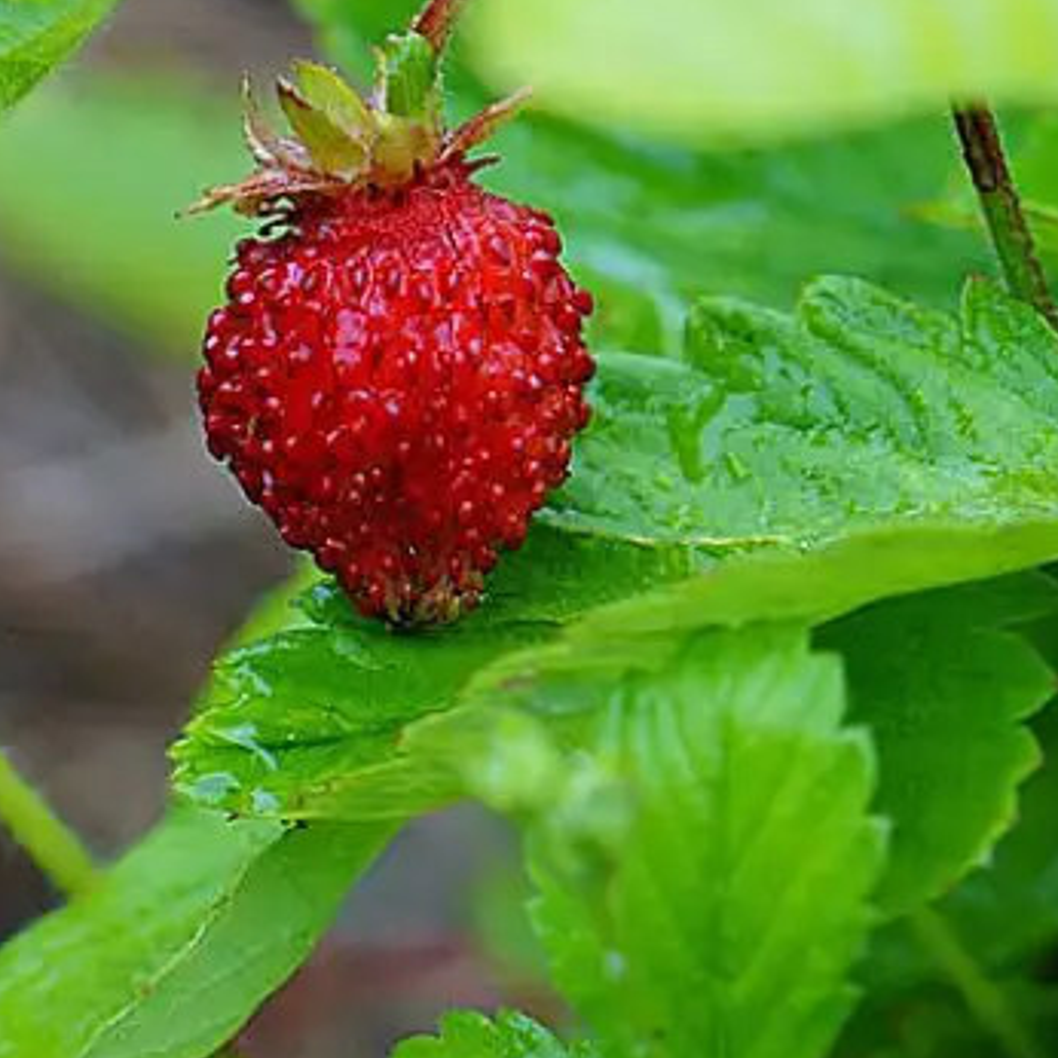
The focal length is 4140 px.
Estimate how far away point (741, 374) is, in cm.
13.1
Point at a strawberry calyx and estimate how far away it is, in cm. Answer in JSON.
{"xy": [365, 123], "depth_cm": 13.4}
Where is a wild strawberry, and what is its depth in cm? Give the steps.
Location: (392, 340)
Edges: (386, 47), (417, 622)
Span in the image = sqrt((417 - 386)**2 + (622 - 47)**2) = 576 px
Actual span ~ 1.8 cm
Distance from the camera = focal length * actual span / span in the image = 4140 * 1.8 / 576 = 12.9 cm
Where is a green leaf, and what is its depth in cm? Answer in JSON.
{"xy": [726, 536], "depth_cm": 12.6}
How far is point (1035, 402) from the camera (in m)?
0.127
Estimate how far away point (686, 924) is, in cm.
12.4
